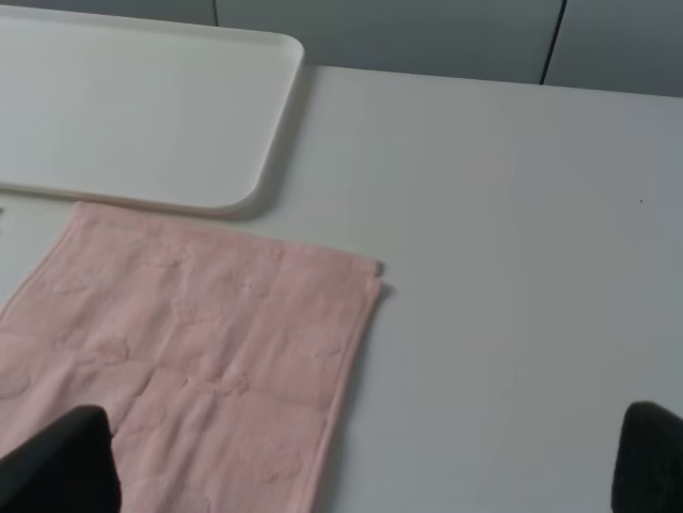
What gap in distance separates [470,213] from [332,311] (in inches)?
5.54

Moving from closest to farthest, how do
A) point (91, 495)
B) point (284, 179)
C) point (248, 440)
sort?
1. point (91, 495)
2. point (248, 440)
3. point (284, 179)

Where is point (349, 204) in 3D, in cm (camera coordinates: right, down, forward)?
(0.4, -4.2, 49.8)

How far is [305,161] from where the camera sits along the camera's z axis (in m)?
0.525

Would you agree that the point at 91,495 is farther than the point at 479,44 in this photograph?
No

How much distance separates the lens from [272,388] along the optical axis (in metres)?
0.397

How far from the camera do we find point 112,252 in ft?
1.517

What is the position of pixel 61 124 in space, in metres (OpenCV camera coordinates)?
(-0.232, -0.111, 0.539)

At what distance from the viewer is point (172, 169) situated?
513mm

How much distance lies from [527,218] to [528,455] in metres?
0.189

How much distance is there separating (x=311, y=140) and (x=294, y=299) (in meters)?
0.162

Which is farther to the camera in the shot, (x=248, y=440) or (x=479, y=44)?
(x=479, y=44)

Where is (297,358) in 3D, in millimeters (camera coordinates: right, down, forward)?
(-30, 63, 411)

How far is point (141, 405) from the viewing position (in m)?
0.387

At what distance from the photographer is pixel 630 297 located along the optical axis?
1.490ft

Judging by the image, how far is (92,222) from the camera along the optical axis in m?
0.479

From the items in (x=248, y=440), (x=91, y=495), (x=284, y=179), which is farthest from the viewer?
(x=284, y=179)

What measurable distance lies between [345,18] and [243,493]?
18.41 inches

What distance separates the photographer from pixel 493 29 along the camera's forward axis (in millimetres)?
622

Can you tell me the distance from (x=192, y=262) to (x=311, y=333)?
0.337 ft

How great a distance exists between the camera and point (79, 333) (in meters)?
0.420

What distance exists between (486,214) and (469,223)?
1.8 centimetres

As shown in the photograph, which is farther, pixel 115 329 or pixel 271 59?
pixel 271 59
